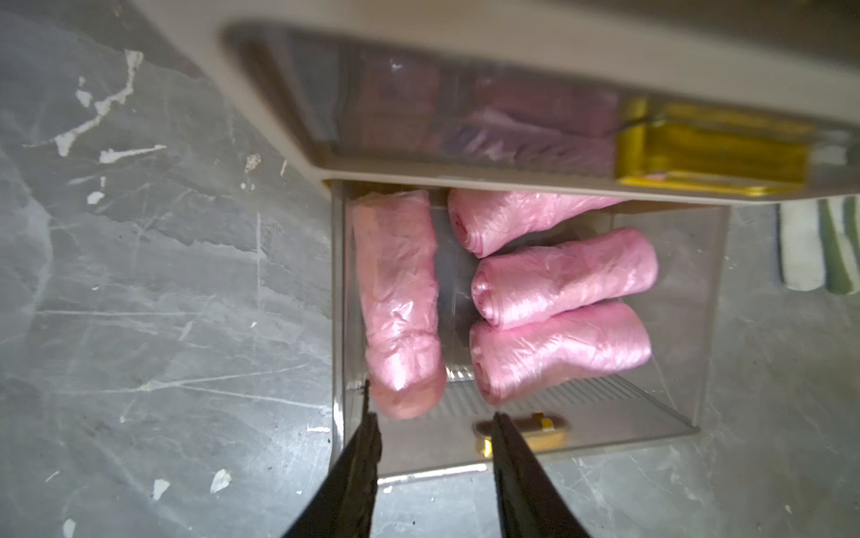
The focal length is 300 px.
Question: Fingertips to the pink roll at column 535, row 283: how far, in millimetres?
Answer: approx. 84 millimetres

